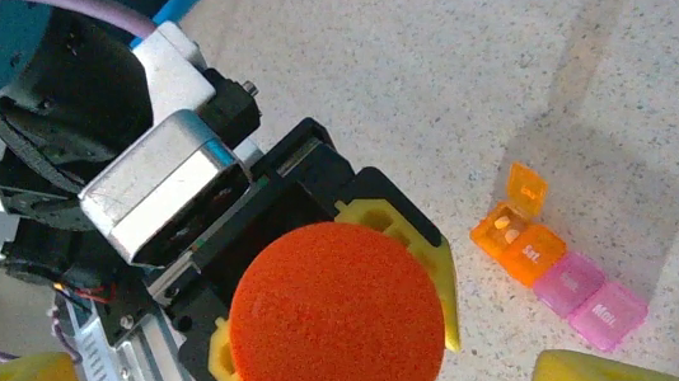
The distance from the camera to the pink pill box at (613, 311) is 30.6 centimetres.
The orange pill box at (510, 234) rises 5.0 centimetres from the work surface.
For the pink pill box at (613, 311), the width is 3.9 centimetres.
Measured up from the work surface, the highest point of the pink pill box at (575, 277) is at 2.7 centimetres.
